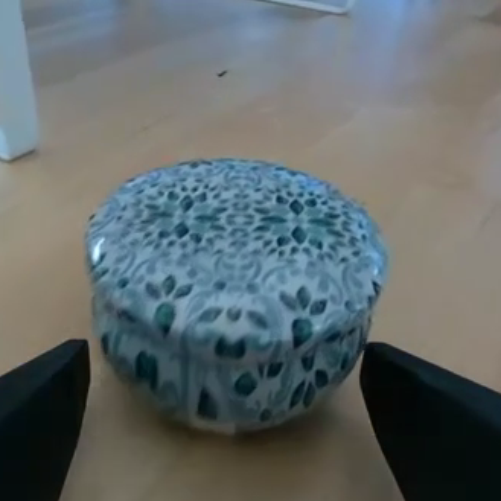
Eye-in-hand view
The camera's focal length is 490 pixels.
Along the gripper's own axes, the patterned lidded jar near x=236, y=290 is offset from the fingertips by 0mm to the right, 24mm up and 17mm back.
